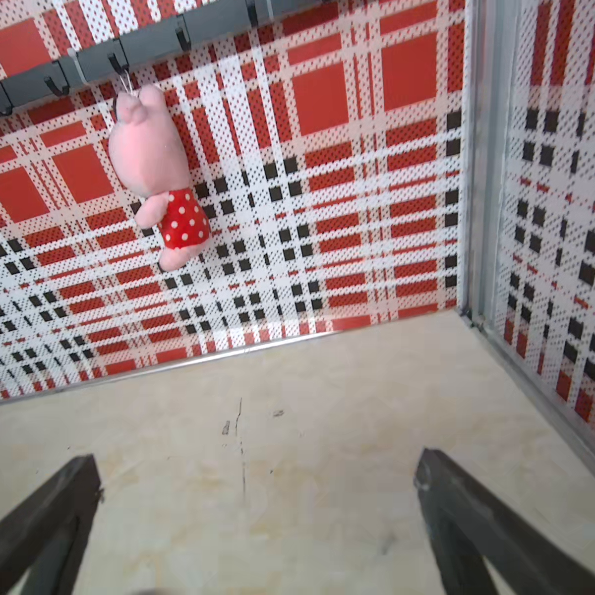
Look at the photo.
Straight-line range from the fingertips to the plush toy at [146, 149]: 38.0cm.
